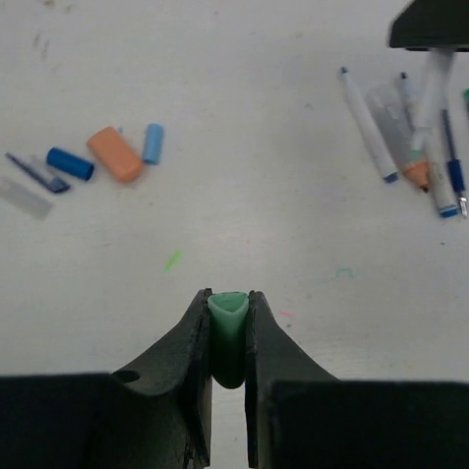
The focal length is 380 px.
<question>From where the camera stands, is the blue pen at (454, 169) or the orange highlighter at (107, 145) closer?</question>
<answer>the orange highlighter</answer>
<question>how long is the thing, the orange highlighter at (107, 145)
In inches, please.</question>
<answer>about 1.7 inches</answer>
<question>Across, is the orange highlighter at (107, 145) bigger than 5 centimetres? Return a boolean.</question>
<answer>false</answer>
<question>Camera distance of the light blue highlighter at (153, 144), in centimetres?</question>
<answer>about 29.5 centimetres</answer>
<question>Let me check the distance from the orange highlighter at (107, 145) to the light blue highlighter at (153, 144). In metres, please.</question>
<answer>about 0.034 metres</answer>
